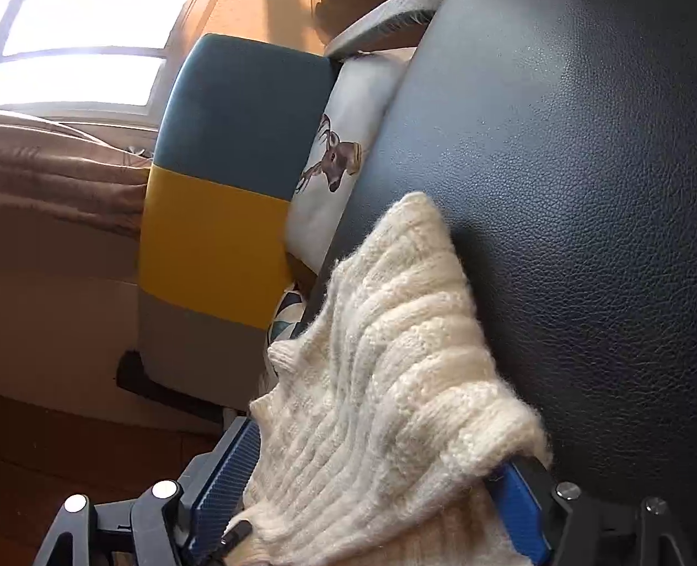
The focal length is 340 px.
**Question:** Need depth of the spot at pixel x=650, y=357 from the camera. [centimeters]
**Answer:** 6.9 cm

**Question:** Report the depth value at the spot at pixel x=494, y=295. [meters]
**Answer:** 0.138 m

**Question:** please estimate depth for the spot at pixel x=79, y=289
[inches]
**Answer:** 40.1 in

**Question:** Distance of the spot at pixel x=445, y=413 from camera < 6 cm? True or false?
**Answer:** false

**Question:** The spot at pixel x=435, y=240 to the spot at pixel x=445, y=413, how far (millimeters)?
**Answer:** 83 mm

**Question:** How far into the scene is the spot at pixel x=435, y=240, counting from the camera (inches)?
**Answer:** 6.1 in

